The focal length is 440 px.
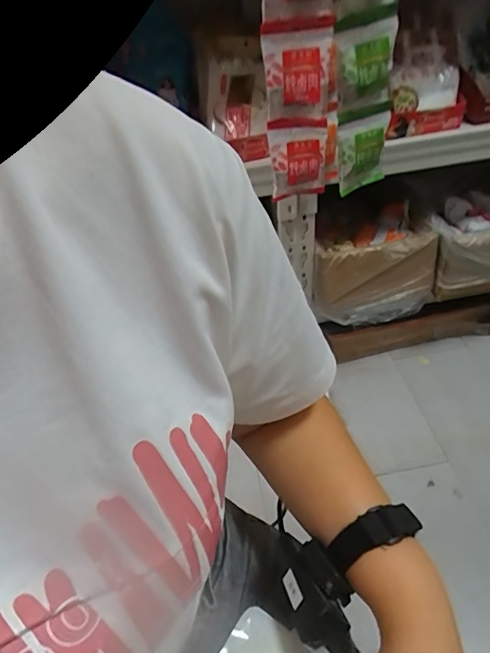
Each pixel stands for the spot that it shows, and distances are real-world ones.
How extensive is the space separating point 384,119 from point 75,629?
28.64 inches

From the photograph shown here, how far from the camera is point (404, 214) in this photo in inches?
40.43

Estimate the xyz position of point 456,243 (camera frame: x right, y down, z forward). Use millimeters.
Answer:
(442, -175, 926)

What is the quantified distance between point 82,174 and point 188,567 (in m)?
0.180

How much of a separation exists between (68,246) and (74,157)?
33mm

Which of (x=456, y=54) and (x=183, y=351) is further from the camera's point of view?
(x=456, y=54)

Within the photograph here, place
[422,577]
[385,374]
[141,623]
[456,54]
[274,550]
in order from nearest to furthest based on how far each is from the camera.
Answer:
[141,623] → [422,577] → [274,550] → [456,54] → [385,374]

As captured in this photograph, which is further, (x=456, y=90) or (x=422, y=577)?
(x=456, y=90)

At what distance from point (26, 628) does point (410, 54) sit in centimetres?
93.5

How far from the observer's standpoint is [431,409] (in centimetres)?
106.9

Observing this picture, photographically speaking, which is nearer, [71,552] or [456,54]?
[71,552]

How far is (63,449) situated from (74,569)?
50 mm

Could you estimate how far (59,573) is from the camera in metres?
0.176

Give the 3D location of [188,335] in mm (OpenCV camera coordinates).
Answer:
(-25, 4, 198)

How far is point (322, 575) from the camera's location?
0.305 metres

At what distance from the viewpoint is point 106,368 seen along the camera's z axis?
172 millimetres

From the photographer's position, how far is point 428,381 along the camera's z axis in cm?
110.7

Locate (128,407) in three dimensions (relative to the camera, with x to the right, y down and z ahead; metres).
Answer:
(-0.047, 0.032, 0.177)

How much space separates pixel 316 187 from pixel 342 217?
14.26 inches

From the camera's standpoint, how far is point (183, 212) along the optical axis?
186 millimetres

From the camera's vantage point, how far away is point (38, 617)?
0.171 metres

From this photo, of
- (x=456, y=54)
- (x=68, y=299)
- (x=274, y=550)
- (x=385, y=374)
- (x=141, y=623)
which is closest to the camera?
(x=68, y=299)

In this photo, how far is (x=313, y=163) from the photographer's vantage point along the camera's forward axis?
2.257ft
